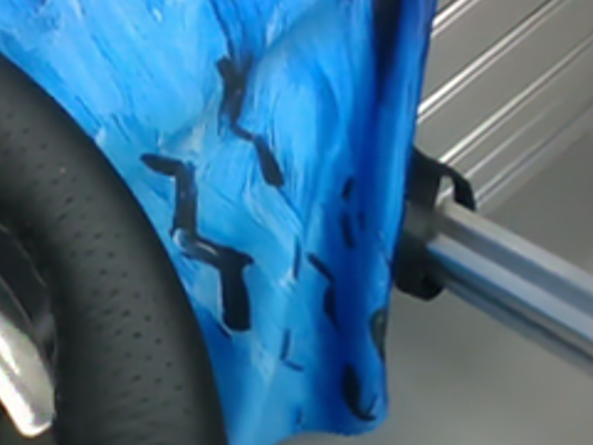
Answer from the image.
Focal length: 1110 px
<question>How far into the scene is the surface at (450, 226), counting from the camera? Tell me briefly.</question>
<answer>Looks like 57.3 centimeters.</answer>
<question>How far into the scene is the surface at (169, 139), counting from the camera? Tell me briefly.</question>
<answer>Looks like 46.3 centimeters.</answer>
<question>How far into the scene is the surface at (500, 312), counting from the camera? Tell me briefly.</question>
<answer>Looks like 55.5 centimeters.</answer>
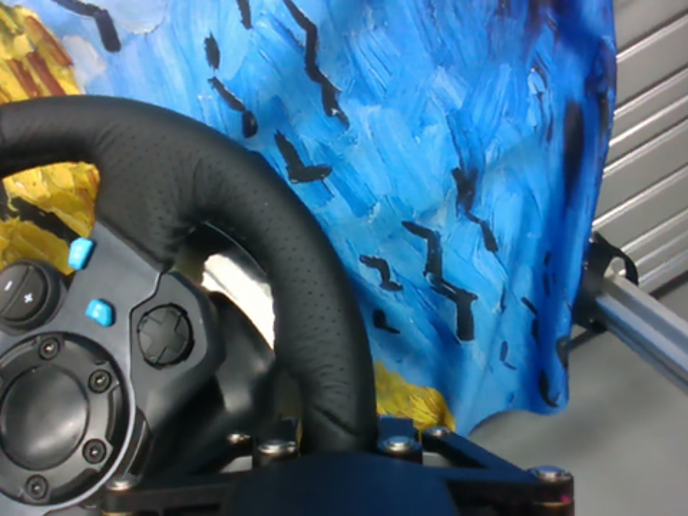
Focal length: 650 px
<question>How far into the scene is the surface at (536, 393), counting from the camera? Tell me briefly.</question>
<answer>Looks like 57.0 centimeters.</answer>
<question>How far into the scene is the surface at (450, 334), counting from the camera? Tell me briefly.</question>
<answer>Looks like 51.0 centimeters.</answer>
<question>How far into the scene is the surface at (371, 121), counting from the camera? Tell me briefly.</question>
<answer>Looks like 42.3 centimeters.</answer>
